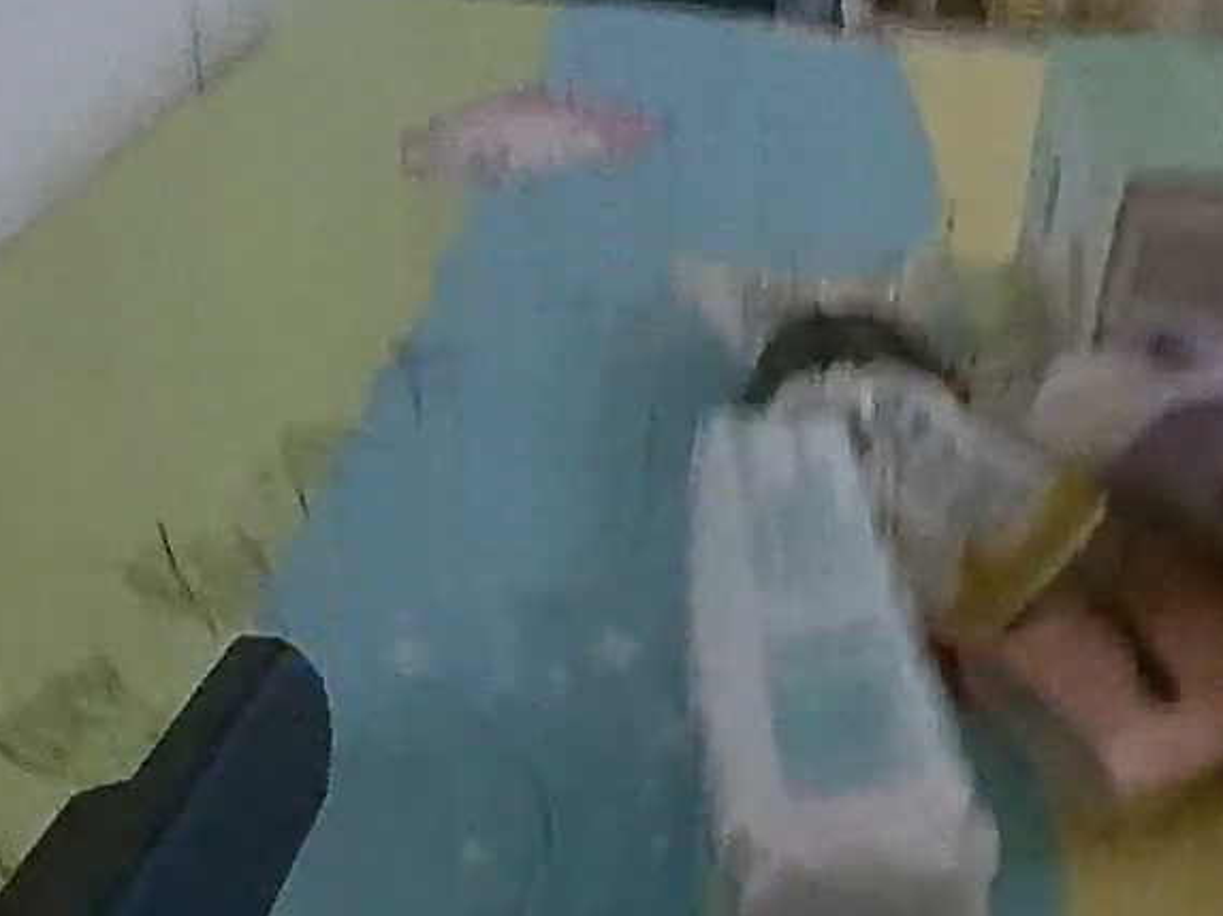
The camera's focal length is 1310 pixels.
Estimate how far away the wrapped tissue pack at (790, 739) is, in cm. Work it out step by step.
Actual size ≈ 2.8 cm
Opposite edges: (699, 746), (957, 727)
Size in the image = √((957 - 699)² + (746 - 727)²) = 259 px
Distance from the camera = focal length · actual size / size in the image = 1310 · 2.8 / 259 = 14.2 cm
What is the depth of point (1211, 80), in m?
0.285
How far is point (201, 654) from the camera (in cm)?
19.5
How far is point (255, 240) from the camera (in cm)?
32.0
